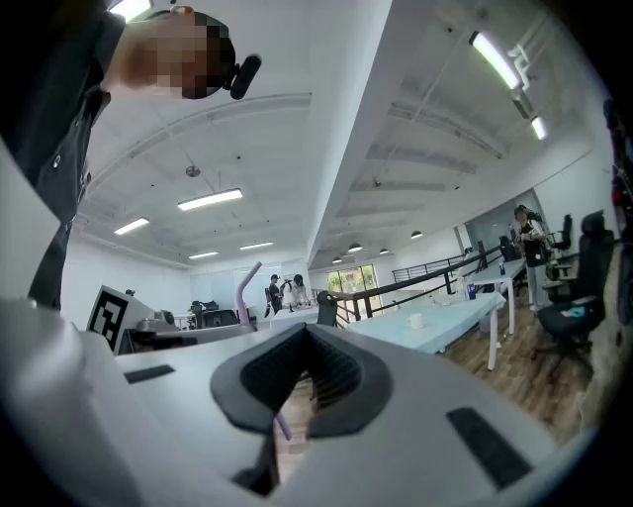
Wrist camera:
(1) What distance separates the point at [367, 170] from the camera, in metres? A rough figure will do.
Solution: 3.43 m
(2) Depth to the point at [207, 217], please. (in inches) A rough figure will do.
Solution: 154 in
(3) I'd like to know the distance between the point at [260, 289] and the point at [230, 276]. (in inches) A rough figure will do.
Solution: 52 in
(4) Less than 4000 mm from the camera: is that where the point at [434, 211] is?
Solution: Nope
